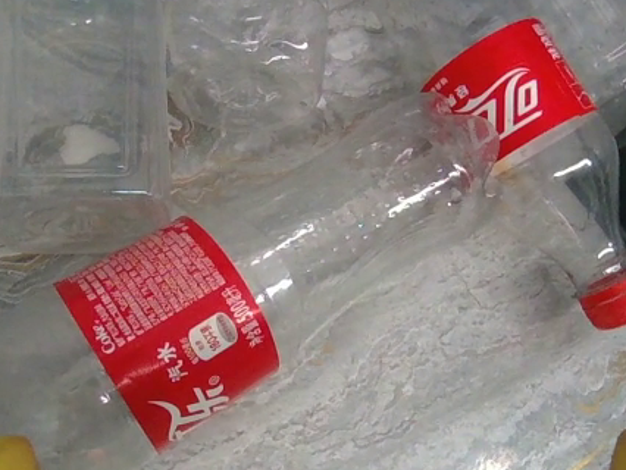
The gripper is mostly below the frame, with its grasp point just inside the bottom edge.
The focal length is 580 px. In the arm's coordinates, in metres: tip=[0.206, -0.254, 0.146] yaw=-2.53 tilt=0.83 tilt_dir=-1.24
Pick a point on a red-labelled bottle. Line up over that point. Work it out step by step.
Red-labelled bottle: pixel (166, 337)
Where the gripper would land: (219, 458)
Error right in the picture: about -0.024 m
Error up in the picture: about 0.032 m
Picture right, in the arm's axes = (cos(yaw), sin(yaw)) = (cos(-2.53), sin(-2.53)) = (-0.819, -0.574)
Picture up, in the arm's axes = (-sin(yaw), cos(yaw)) = (0.574, -0.819)
Move = error right * picture right + error up * picture up = -0.024 * (-0.819, -0.574) + 0.032 * (0.574, -0.819) = (0.038, -0.012) m
New position = tip + move = (0.206, -0.254) + (0.038, -0.012) = (0.244, -0.266) m
Distance to move = sqrt(0.038^2 + (-0.012)^2) = 0.040 m
Already lined up (within 0.02 m)? 0.040 >= 0.02, so no
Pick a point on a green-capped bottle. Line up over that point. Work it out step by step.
Green-capped bottle: pixel (71, 58)
Where the gripper would land: (219, 458)
Error right in the picture: about -0.062 m
Error up in the picture: about 0.121 m
Picture right, in the arm's axes = (cos(yaw), sin(yaw)) = (cos(-2.53), sin(-2.53)) = (-0.819, -0.574)
Picture up, in the arm's axes = (-sin(yaw), cos(yaw)) = (0.574, -0.819)
Move = error right * picture right + error up * picture up = -0.062 * (-0.819, -0.574) + 0.121 * (0.574, -0.819) = (0.120, -0.064) m
New position = tip + move = (0.206, -0.254) + (0.120, -0.064) = (0.326, -0.318) m
Distance to move = sqrt(0.120^2 + (-0.064)^2) = 0.136 m
Already lined up (within 0.02 m)? 0.136 >= 0.02, so no
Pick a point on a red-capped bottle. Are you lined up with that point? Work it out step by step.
Red-capped bottle: pixel (526, 102)
Where the gripper would land: (219, 458)
Error right in the picture: about 0.104 m
Error up in the picture: about 0.131 m
Picture right, in the arm's axes = (cos(yaw), sin(yaw)) = (cos(-2.53), sin(-2.53)) = (-0.819, -0.574)
Picture up, in the arm's axes = (-sin(yaw), cos(yaw)) = (0.574, -0.819)
Move = error right * picture right + error up * picture up = 0.104 * (-0.819, -0.574) + 0.131 * (0.574, -0.819) = (-0.010, -0.167) m
New position = tip + move = (0.206, -0.254) + (-0.010, -0.167) = (0.196, -0.421) m
Distance to move = sqrt((-0.010)^2 + (-0.167)^2) = 0.167 m
Lined up (within 0.02 m)? 0.167 >= 0.02, so no
